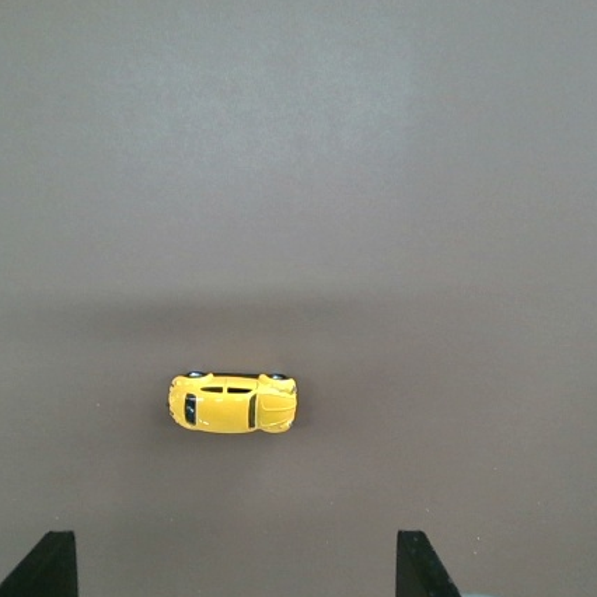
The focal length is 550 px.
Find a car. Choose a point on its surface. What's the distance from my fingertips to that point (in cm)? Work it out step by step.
Where the fingertips would meet: pixel (237, 542), depth ≈ 16.4 cm
Car: pixel (233, 404), depth ≈ 41.6 cm
Ahead = object depth - fingertip depth = 41.6 - 16.4 = 25.2 cm
Right of the fingertips ≈ -1.9 cm
Down from the fingertips ≈ -1.1 cm
Straight-line distance = √(ahead² + right² + down²) = √(25.2² + (-1.9)² + (-1.1)²) = 25.3 cm
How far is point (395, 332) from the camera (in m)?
0.456
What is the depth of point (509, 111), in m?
0.414
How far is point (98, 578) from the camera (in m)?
0.503
